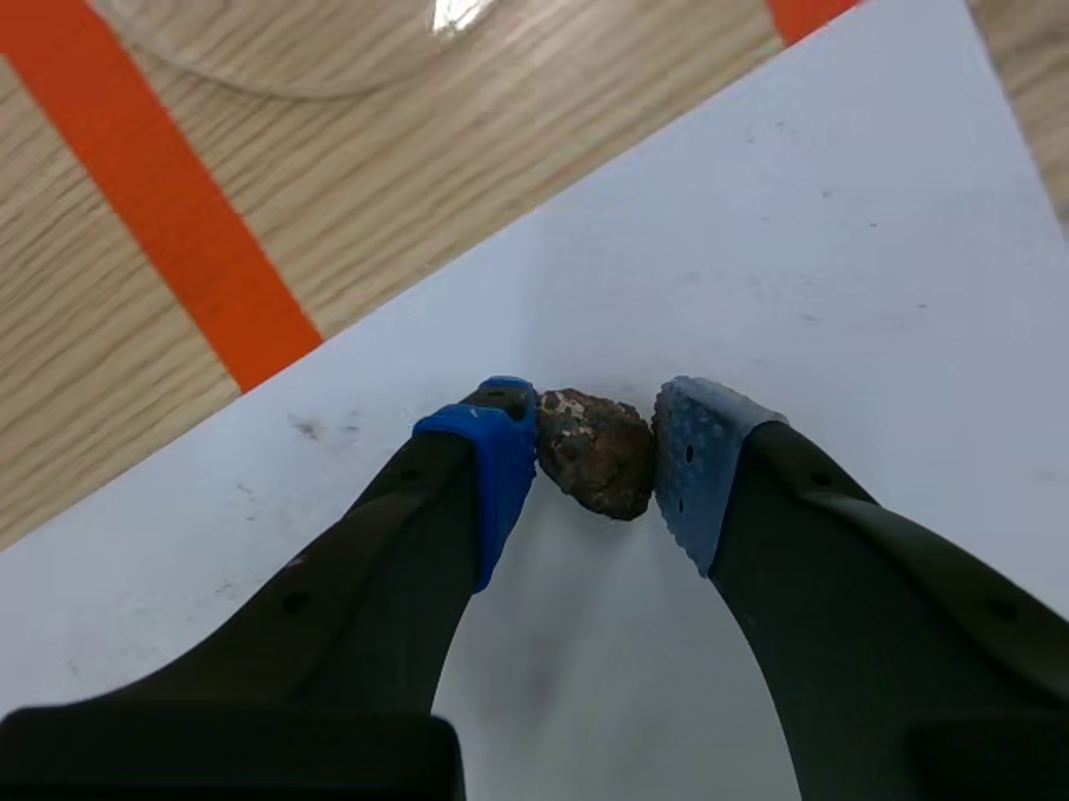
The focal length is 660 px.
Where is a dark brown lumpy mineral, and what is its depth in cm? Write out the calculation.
Position in the image: (595, 443)
Opposite edges: (538, 450), (653, 458)
Apparent size = √((653 − 538)² + (458 − 450)²) = 115 px
True size ≈ 2.3 cm
Depth = focal length × true size / apparent size = 660 × 2.3 / 115 = 13.2 cm
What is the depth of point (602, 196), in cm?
11.4
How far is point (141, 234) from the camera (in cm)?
12.2
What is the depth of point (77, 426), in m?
0.132
